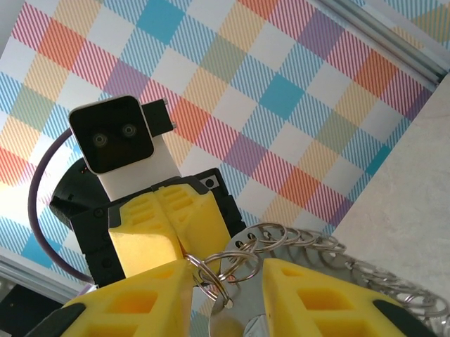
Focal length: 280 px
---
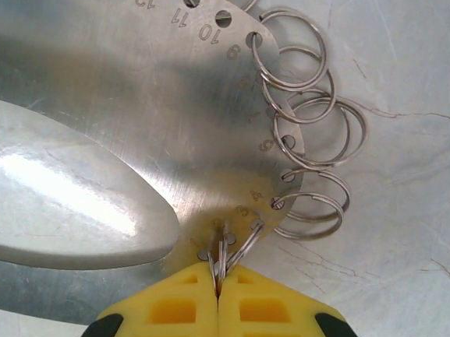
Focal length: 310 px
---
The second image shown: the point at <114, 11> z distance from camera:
8.2 cm
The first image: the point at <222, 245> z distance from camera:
13.0 cm
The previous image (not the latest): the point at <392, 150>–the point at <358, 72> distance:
21.6 cm
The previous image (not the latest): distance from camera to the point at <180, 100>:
69.4 cm
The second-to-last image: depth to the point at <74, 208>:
23.4 cm
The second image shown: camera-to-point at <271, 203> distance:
9.7 cm
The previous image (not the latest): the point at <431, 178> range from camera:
52.9 cm
